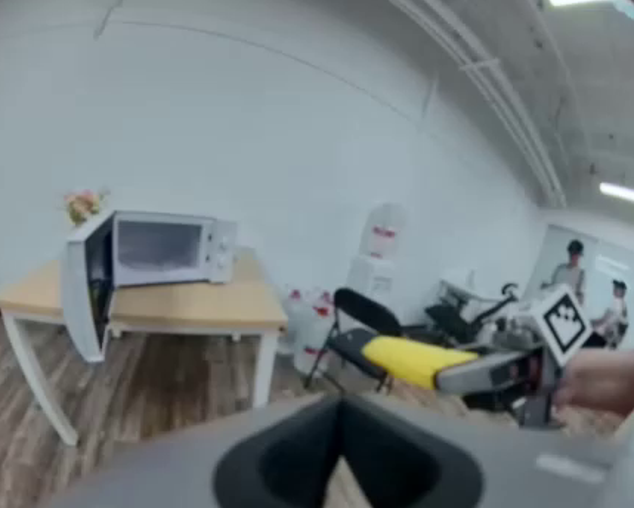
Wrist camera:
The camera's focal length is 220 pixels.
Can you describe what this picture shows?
A wide-angle view from a gripper shows a room with a microwave on a wooden table, a chair, water bottles by the wall, a hand holding a device with a yellow part, and people in the background.
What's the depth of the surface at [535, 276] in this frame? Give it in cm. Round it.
approx. 361 centimetres
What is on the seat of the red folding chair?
The folding chair is black, not red.
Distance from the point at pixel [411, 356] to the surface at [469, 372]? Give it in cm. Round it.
approx. 6 centimetres
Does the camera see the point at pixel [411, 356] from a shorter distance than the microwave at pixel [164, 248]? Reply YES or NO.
YES
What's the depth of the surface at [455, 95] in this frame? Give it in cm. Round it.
approx. 196 centimetres
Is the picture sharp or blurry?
The picture is somewhat blurry, with soft edges and little fine detail.
